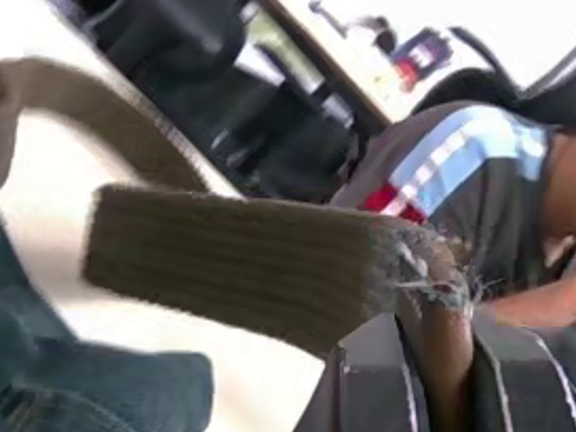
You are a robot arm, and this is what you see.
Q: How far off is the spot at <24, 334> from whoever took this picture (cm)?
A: 24.0 centimeters
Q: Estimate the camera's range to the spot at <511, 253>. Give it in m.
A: 0.905 meters
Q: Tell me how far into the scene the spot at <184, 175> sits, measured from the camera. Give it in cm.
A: 45.7 centimeters
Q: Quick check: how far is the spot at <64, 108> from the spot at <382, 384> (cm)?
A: 38.2 centimeters
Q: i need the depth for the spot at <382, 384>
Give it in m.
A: 0.074 meters
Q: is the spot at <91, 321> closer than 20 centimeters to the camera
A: no
